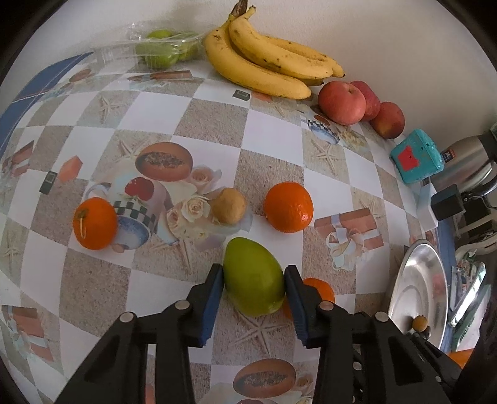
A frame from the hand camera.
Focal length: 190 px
The small brown fruit: how wide?
[A] 5.4 cm [B] 2.5 cm [C] 1.2 cm [D] 11.4 cm
[B] 2.5 cm
Which sits in front relative to the camera, the small brown fruit or the green mango?
[A] the small brown fruit [B] the green mango
[B] the green mango
